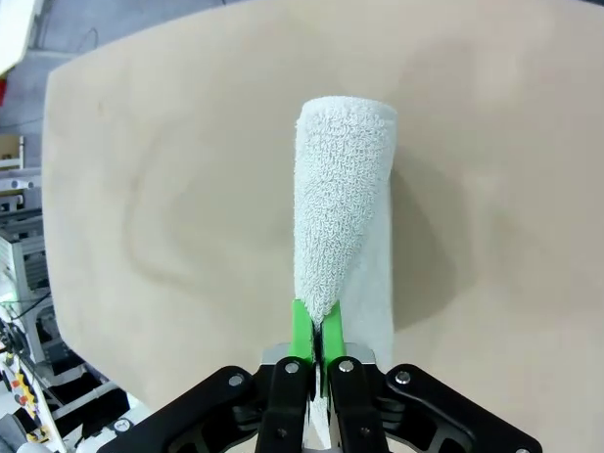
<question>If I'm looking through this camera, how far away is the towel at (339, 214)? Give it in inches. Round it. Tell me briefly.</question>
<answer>Looks like 5 inches.</answer>
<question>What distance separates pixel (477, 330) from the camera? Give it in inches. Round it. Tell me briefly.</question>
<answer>Its depth is about 11 inches.</answer>
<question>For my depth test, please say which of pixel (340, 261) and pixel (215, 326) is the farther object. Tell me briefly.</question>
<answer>I'd go with pixel (215, 326).</answer>
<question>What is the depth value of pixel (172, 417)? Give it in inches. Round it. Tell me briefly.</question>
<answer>Pixel (172, 417) sits about 3 inches away.</answer>
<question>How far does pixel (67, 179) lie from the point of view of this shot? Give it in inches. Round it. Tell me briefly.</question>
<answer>The camera is 21 inches from pixel (67, 179).</answer>
